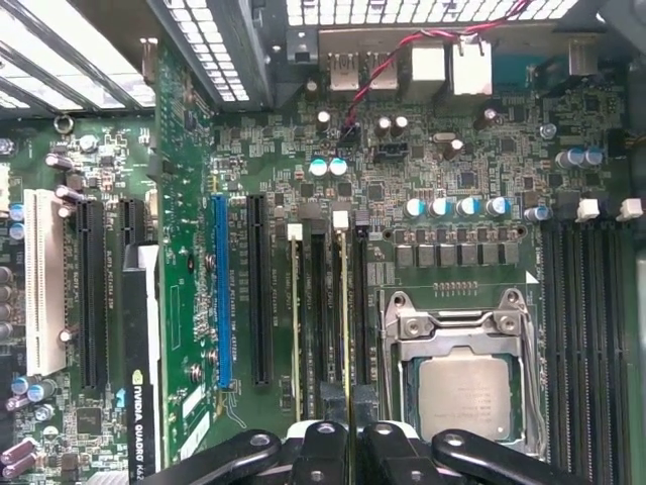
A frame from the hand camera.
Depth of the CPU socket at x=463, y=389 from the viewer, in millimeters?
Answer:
~190 millimeters
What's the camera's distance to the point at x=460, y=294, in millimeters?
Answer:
~197 millimeters
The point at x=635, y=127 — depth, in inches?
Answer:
~7.6 inches
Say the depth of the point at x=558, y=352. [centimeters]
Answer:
~19.6 centimeters
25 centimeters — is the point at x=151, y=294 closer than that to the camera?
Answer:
Yes
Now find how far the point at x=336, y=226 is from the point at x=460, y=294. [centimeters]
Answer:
~7.2 centimeters
